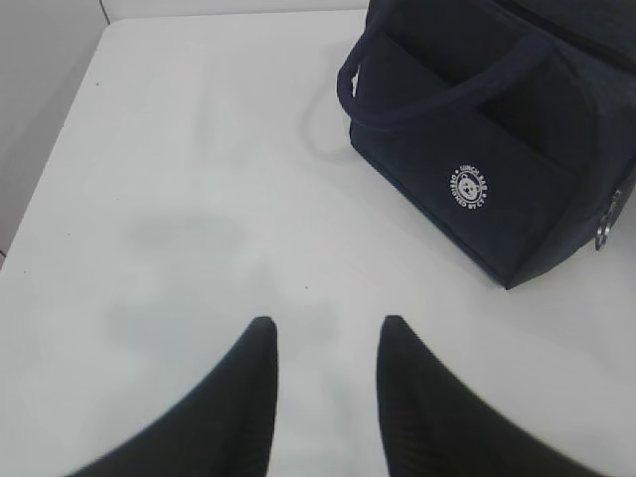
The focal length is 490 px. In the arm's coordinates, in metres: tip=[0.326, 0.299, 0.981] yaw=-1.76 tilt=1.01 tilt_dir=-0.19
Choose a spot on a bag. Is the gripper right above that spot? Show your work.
Bag: pixel (491, 108)
Where the gripper would land: below the image
Error right in the image ≈ 0.109 m
Error up in the image ≈ 0.209 m
Image right, in the arm's axes = (cos(yaw), sin(yaw)) = (cos(-1.76), sin(-1.76)) = (-0.188, -0.982)
Image up, in the arm's axes = (-sin(yaw), cos(yaw)) = (0.982, -0.188)
Move = error right × image right + error up × image up = 0.109 × (-0.188, -0.982) + 0.209 × (0.982, -0.188) = (0.185, -0.146) m
Goal = tip + move = (0.326, 0.299) + (0.185, -0.146) = (0.511, 0.153) m
Length of the move = √(0.185² + (-0.146)²) = 0.236 m
Lined up (within 0.02 m)? 0.236 ≥ 0.02, so no
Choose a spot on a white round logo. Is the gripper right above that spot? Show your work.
White round logo: pixel (469, 188)
Where the gripper would land: below the image
Error right in the image ≈ 0.110 m
Error up in the image ≈ 0.199 m
Image right, in the arm's axes = (cos(yaw), sin(yaw)) = (cos(-1.76), sin(-1.76)) = (-0.188, -0.982)
Image up, in the arm's axes = (-sin(yaw), cos(yaw)) = (0.982, -0.188)
Move = error right × image right + error up × image up = 0.110 × (-0.188, -0.982) + 0.199 × (0.982, -0.188) = (0.175, -0.145) m
Goal = tip + move = (0.326, 0.299) + (0.175, -0.145) = (0.501, 0.154) m
Length of the move = √(0.175² + (-0.145)²) = 0.227 m
Lined up (within 0.02 m)? 0.227 ≥ 0.02, so no
